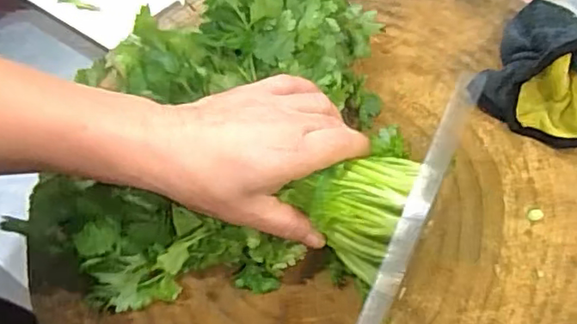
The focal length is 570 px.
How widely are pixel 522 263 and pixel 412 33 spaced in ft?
0.71

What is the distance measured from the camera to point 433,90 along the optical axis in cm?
45.2

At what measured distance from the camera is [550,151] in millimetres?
417

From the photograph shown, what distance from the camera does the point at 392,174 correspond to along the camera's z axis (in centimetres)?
33.4

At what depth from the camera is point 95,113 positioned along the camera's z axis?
30.8 cm

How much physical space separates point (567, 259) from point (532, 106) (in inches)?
4.74

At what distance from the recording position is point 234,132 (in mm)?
318

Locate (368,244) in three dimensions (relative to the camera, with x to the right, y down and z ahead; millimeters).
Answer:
(48, 49, 331)

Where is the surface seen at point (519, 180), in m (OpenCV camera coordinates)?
(0.173, 0.014, 0.407)

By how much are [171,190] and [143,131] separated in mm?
34

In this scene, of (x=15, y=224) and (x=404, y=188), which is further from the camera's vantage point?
(x=15, y=224)

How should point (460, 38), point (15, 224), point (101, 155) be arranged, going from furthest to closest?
point (460, 38) > point (15, 224) > point (101, 155)

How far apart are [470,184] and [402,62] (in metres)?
0.12

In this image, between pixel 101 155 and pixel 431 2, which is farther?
pixel 431 2

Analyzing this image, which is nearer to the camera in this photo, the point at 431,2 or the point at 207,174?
the point at 207,174

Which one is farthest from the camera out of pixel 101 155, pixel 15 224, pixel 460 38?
pixel 460 38

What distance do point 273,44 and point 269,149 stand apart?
0.317ft

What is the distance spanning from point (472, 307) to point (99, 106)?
0.847ft

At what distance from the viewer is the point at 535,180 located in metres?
0.41

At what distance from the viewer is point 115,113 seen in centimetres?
31.0

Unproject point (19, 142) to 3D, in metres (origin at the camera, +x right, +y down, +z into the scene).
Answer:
(-0.131, -0.009, 0.299)

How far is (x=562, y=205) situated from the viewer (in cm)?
39.4

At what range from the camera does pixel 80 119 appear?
30.3 cm
